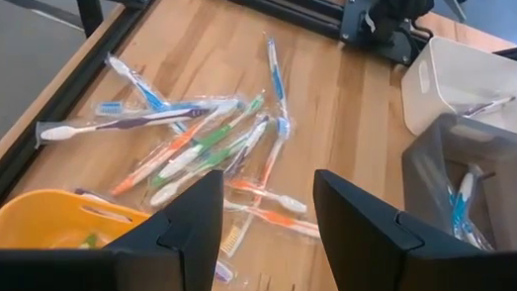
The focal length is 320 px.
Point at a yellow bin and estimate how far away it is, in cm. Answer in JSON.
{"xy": [48, 219], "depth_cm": 28.3}
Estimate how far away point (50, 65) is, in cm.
140.4
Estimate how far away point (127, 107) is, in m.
0.40
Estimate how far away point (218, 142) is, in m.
0.39
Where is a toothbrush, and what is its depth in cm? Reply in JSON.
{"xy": [136, 177], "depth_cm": 34.9}
